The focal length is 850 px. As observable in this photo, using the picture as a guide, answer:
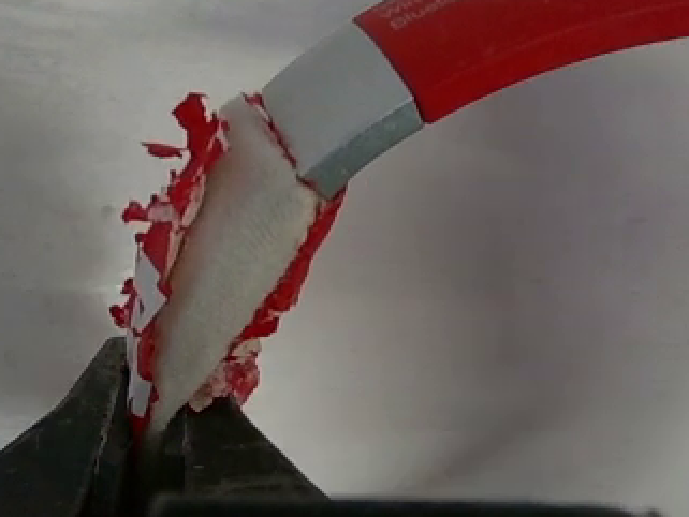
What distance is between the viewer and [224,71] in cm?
17.0

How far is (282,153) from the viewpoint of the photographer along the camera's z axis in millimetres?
94

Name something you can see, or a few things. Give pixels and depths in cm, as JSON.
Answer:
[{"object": "headband", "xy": [222, 262], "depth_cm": 9.5}]

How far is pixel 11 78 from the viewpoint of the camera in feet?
0.493

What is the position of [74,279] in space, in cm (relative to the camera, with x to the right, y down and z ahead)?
(-5.5, 0.4, 16.6)

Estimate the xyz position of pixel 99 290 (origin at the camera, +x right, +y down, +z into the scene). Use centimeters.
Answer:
(-5.0, 0.7, 16.9)

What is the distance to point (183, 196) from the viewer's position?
3.82 inches

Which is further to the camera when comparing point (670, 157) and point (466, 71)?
point (670, 157)

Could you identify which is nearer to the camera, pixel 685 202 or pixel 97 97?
pixel 97 97

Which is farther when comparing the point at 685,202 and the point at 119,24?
the point at 685,202

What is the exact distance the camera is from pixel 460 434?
0.740 feet

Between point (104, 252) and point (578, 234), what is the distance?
0.121m

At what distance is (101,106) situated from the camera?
0.524 ft

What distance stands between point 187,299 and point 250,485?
2.5cm

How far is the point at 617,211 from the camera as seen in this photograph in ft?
0.751

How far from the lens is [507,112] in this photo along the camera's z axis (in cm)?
20.5

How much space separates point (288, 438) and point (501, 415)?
61 mm

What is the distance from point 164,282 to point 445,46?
0.041 meters
